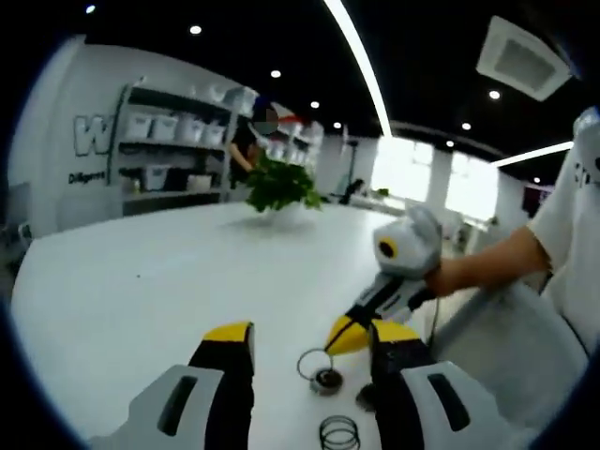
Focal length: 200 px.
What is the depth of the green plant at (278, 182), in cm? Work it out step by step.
Real span: about 27.9 cm
Opposite edges: (247, 183), (312, 181)
Span in pixels = sqrt((312 - 247)^2 + (183 - 181)^2) = 65 px
Distance = focal length * real span / span in pixels = 200 * 27.9 / 65 = 85.8 cm
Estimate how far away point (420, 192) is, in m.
4.400
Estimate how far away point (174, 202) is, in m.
2.242
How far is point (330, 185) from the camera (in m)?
5.144
